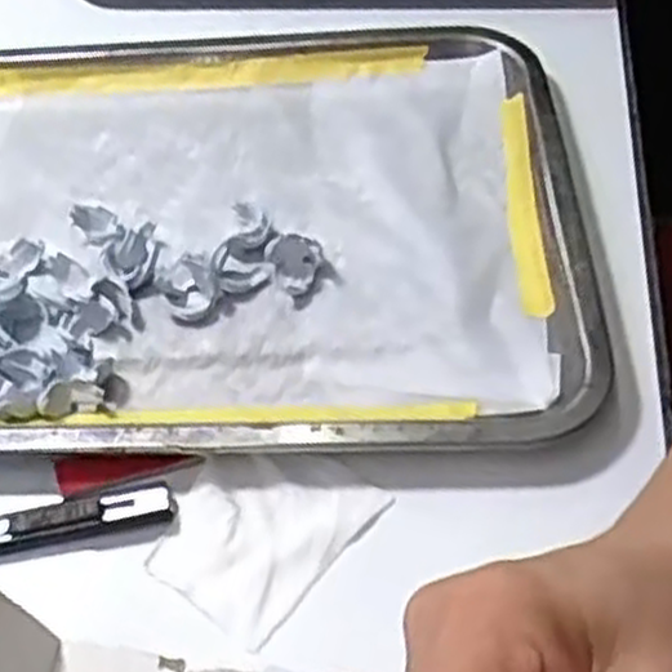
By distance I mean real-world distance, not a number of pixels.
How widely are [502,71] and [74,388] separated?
268 mm

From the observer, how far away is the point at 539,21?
21.84 inches

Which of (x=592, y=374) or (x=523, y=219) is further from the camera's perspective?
(x=523, y=219)

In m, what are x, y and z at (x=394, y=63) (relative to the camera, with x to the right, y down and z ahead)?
(0.030, -0.142, 0.536)

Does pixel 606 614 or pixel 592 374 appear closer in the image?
pixel 606 614

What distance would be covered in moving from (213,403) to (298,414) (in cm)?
3.6

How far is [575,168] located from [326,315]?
0.138 m

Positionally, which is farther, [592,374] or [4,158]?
[4,158]

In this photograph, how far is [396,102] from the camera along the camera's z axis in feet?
1.721

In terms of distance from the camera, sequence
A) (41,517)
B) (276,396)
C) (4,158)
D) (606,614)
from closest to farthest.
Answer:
(606,614)
(41,517)
(276,396)
(4,158)

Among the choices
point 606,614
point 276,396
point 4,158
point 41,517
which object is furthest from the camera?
point 4,158

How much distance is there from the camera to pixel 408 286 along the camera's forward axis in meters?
0.458

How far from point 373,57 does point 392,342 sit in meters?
0.174

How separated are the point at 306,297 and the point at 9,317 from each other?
13.2cm

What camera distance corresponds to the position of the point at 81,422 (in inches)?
16.49

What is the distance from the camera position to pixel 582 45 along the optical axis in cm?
54.3

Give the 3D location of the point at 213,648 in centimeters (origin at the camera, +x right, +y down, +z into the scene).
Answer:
(-4.3, 11.0, 36.8)

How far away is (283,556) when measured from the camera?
0.389m

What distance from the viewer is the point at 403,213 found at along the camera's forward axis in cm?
48.2

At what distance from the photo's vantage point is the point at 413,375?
1.422ft

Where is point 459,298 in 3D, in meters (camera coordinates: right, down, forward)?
(0.054, -0.016, 0.452)

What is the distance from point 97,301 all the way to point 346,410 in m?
0.121

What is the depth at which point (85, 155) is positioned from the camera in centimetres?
51.8
